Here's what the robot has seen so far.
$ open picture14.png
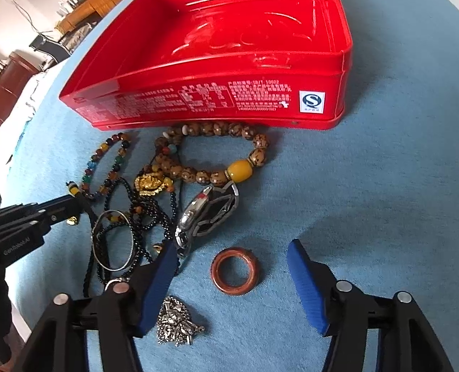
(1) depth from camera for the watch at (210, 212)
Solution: 12.7 cm
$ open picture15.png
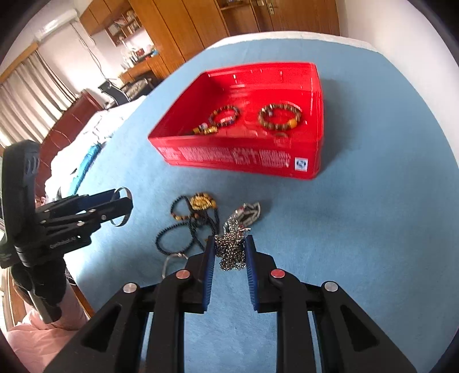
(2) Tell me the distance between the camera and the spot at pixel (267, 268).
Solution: 8.4 cm
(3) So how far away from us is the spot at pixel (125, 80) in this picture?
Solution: 228.4 cm
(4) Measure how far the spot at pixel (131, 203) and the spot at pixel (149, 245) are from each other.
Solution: 8.4 cm
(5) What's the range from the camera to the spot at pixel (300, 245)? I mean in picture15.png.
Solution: 17.2 cm
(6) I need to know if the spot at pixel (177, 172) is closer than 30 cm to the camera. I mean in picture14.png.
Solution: yes
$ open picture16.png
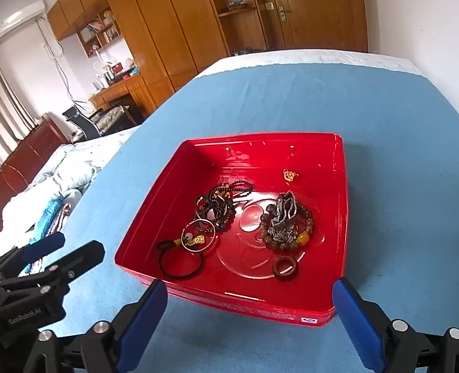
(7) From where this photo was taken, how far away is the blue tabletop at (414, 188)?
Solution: 24.3 cm
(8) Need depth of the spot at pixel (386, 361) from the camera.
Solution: 4.2 cm
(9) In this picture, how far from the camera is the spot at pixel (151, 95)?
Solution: 244.9 cm
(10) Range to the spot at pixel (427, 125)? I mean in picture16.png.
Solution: 33.1 cm
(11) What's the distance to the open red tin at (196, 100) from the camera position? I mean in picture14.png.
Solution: 13.9 cm
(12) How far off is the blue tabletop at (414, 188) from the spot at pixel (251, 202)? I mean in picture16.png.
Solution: 24.4 cm
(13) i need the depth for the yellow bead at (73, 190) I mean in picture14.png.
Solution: 17.9 cm
